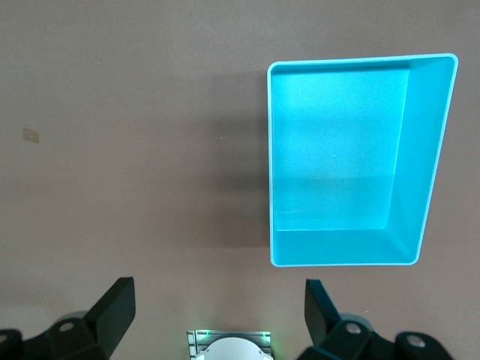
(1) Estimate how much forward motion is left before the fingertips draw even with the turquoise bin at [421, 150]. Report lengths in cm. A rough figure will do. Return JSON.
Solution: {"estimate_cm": 28}
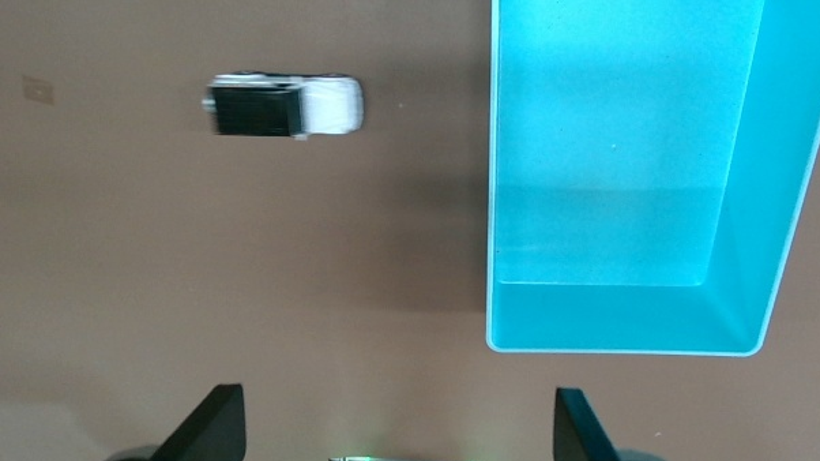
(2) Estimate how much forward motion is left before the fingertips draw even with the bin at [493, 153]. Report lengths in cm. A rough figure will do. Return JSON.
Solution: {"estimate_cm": 26}
